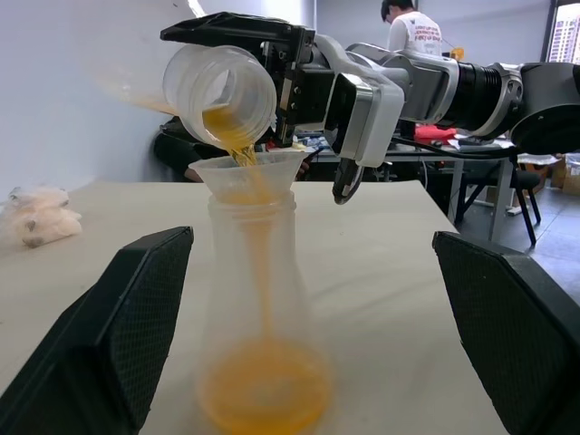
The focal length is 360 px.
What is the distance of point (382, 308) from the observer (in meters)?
0.325

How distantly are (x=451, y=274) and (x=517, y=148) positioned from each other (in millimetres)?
289

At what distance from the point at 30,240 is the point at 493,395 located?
614 millimetres

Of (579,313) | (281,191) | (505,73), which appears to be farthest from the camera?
(505,73)

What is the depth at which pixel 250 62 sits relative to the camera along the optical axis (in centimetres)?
16.6

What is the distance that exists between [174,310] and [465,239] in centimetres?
7.3

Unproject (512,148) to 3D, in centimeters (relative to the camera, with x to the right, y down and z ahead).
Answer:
(20.6, -6.5, 32.8)

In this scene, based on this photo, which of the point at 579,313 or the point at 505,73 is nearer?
the point at 579,313

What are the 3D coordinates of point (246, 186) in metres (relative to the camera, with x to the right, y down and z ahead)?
(-0.019, -0.015, 0.162)

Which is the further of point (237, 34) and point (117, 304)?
point (237, 34)

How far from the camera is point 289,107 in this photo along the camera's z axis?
0.665 feet

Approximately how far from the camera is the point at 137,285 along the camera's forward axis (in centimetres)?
6.6

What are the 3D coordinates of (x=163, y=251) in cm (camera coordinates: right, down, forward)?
(-2.7, 0.7, 7.8)

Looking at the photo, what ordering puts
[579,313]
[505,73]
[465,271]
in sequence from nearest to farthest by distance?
[579,313]
[465,271]
[505,73]

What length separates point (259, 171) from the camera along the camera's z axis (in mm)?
160

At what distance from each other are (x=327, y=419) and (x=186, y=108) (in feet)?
0.626

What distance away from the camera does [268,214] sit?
0.171 m

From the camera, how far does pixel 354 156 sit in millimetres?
216

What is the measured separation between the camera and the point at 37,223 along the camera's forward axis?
53.1 cm

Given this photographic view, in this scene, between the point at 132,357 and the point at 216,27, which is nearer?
the point at 132,357

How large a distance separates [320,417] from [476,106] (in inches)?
10.30

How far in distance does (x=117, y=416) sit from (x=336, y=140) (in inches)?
7.42

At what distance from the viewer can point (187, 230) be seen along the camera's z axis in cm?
9.9
